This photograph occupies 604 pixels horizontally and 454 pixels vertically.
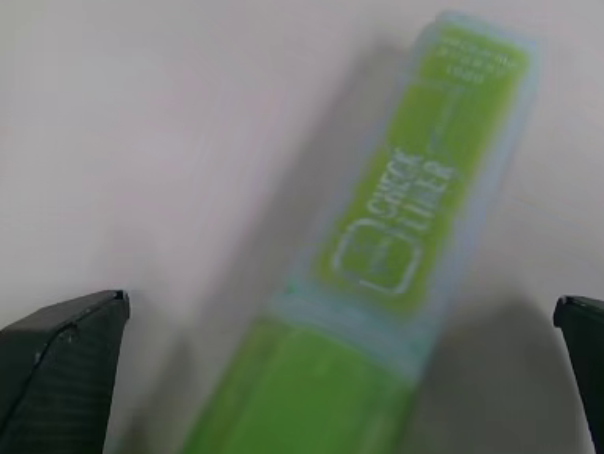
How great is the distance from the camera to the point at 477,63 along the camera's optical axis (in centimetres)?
10.9

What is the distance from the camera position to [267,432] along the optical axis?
0.248 feet

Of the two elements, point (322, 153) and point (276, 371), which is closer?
point (276, 371)

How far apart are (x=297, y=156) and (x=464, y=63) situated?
1.29 inches

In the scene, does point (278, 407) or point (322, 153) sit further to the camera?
point (322, 153)

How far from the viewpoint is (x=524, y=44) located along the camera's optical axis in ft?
0.37

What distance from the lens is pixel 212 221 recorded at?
10.8cm

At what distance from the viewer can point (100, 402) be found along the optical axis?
7.6 centimetres

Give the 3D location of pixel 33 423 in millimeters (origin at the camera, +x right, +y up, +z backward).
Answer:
(-28, -21, -63)

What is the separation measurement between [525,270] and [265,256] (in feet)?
0.15

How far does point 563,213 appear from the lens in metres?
0.11

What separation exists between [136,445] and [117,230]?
0.04 meters

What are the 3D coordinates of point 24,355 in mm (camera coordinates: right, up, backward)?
(-30, -14, -66)

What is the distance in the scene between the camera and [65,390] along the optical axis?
0.229ft

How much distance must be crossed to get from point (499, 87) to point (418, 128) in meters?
0.02

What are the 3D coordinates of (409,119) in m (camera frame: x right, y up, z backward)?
(0.017, 0.017, -0.102)

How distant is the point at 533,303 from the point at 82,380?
0.07 metres

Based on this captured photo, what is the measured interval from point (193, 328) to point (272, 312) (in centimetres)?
2.0

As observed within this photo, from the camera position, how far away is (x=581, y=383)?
0.287 feet

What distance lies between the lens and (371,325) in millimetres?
83
